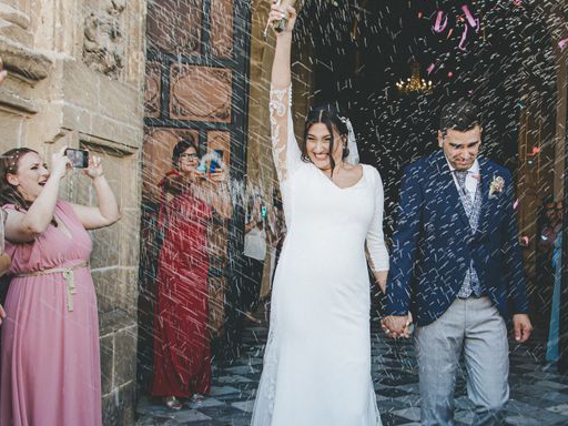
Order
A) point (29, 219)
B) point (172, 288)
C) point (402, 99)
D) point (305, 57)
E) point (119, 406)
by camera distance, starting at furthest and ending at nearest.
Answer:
point (402, 99) > point (305, 57) > point (172, 288) > point (119, 406) > point (29, 219)

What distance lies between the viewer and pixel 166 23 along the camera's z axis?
641 cm

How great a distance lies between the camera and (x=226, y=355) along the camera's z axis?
7.19 meters

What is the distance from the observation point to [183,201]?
19.5 ft

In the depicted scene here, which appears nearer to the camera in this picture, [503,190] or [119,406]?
[503,190]

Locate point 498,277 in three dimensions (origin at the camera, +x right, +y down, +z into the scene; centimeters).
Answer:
(117, 36, 376)

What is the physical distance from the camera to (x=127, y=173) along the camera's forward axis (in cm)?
506

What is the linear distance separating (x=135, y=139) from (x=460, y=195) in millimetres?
2465

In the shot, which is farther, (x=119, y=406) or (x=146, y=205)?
(x=146, y=205)

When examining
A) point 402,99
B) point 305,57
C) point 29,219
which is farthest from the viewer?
point 402,99

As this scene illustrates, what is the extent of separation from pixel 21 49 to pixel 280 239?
267 inches

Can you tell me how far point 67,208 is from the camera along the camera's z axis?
13.0 ft

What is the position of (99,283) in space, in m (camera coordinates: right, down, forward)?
(-1.19, 0.45, 4.74)

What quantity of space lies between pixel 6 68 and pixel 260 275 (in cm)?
657

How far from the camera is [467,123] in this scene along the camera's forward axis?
3.74 metres

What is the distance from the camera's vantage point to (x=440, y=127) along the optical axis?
3938 millimetres

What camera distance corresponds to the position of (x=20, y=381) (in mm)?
3653

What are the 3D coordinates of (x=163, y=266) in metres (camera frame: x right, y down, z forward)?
(-0.98, 0.44, 5.92)

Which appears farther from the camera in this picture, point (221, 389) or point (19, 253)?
point (221, 389)

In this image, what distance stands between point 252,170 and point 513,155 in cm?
607

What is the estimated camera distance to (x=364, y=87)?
1765 cm

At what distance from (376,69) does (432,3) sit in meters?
2.56

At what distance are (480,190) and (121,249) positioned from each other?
2.51 m
